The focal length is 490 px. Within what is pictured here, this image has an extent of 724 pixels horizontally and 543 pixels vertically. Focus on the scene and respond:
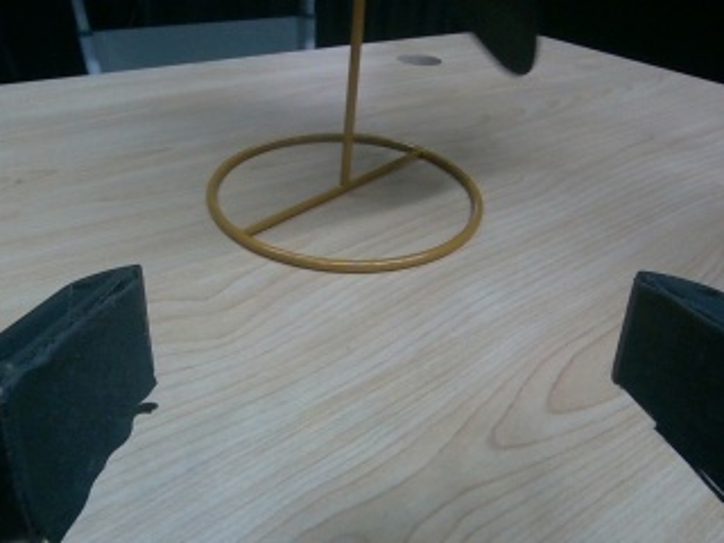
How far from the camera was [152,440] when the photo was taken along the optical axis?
0.510 feet

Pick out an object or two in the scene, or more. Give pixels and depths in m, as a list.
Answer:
- table (200, 374): 0.178 m

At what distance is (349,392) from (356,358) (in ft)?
0.054

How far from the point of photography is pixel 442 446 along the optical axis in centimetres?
16.2

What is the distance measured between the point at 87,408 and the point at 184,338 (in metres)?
0.128

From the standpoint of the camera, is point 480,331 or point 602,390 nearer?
point 602,390

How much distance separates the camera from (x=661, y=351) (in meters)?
0.083

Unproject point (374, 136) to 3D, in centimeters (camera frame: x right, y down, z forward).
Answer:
(0.8, -9.7, 35.5)

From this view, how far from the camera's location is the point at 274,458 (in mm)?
154

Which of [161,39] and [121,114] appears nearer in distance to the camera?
[121,114]

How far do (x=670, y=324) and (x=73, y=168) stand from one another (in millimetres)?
326

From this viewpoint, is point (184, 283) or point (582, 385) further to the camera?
point (184, 283)

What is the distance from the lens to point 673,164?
0.364m

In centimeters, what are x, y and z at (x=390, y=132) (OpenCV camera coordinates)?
(2.1, -10.7, 37.9)

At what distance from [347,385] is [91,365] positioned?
0.120 m

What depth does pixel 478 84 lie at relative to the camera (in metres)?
0.494

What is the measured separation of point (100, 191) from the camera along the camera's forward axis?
279mm

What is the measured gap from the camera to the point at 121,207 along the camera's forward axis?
10.52 inches
